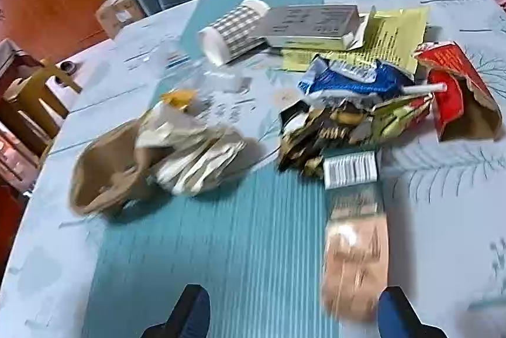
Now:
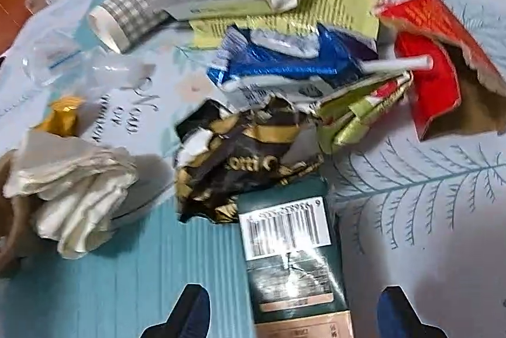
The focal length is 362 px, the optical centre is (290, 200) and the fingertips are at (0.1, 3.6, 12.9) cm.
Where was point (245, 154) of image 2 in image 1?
[330, 127]
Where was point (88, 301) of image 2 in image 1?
[187, 232]
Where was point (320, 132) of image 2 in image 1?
[374, 126]
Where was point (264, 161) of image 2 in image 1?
[341, 132]
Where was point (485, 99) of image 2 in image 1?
[484, 115]
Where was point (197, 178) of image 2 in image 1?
[296, 142]
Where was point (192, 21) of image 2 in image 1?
[284, 49]
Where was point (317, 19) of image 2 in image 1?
[376, 57]
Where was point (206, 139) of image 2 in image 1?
[304, 119]
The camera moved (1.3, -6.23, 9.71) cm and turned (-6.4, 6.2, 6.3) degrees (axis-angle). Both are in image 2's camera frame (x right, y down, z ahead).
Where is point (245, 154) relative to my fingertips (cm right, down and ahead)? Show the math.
Same point in image 1: (330, 127)
Lens distortion: small
Corrected for the turn = (330, 127) rotated by (6.4, -6.2, -6.3) degrees = (281, 82)
Disparity in y = 82 − 154 = -72 px
Pixels from centre = 82 − 200 = -118 px
Depth = (focal length × move down − pixels from centre × move ahead) ÷ disparity = (362 × (-6.23) − (-118) × 9.71) ÷ (-72) = (-2255.26 − (-1145.78)) ÷ (-72) = -1109.48 ÷ (-72) = 15.4 cm
Right of the camera = (x − centre x) × depth ÷ focal length = (245 − 290) × 15.4 ÷ 362 = -1.9 cm
Down from the camera = (y − centre y) × depth ÷ focal length = (154 − 200) × 15.4 ÷ 362 = -2.0 cm
Offset = (right, down, depth) − fingertips = (-1.9, -2.0, 15.4) − (0.1, 3.6, 12.9) = (-2.0, -5.6, 2.5) cm
Between the fingers? no
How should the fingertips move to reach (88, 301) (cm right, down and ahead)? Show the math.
Same point in image 1: (187, 232)
Lens distortion: too large to triangulate
Depth by eye ≈ 20.7 cm
Right of the camera ≈ -13.5 cm
Down from the camera ≈ 6.8 cm
Offset = (right, down, depth) − fingertips = (-13.5, 6.8, 20.7) − (0.1, 3.6, 12.9) = (-13.6, 3.2, 7.8) cm
Between the fingers? no
